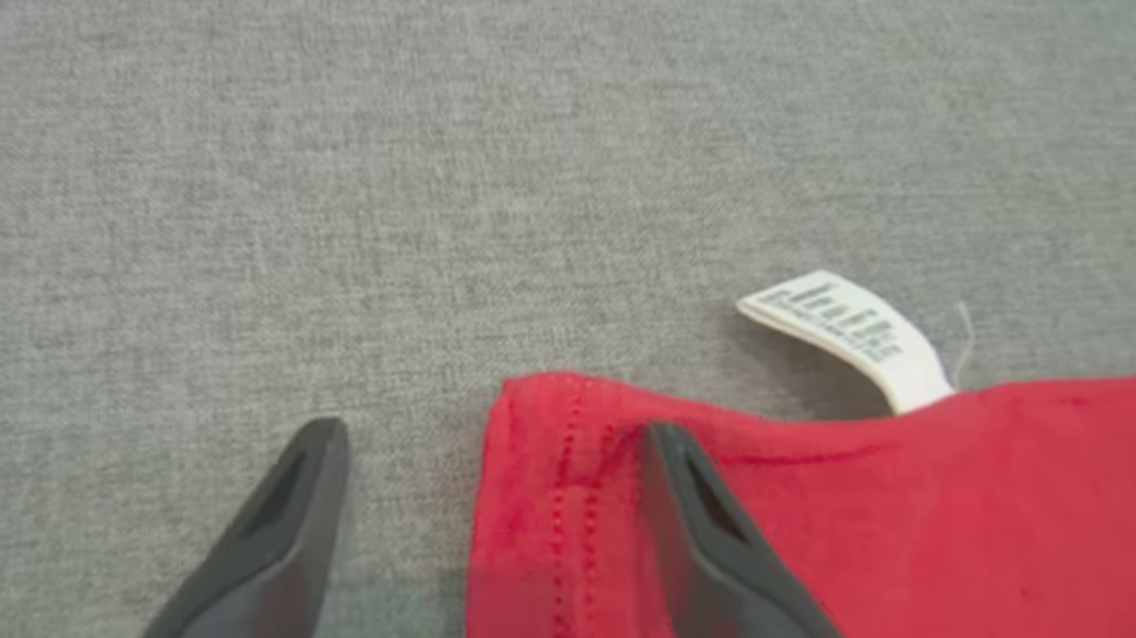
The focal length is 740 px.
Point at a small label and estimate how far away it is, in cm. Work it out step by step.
Position in the image: (817, 304)
Edge pixels: (780, 284), (949, 394)
Apparent size = √((949 - 780)² + (394 - 284)²) = 202 px
Physical size ≈ 3.3 cm
Depth = focal length × physical size / apparent size = 740 × 3.3 / 202 = 12.1 cm
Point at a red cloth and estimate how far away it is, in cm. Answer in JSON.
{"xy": [1114, 561], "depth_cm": 11.6}
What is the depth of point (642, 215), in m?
0.13
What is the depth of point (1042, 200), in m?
0.14
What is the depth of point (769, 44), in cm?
15.1
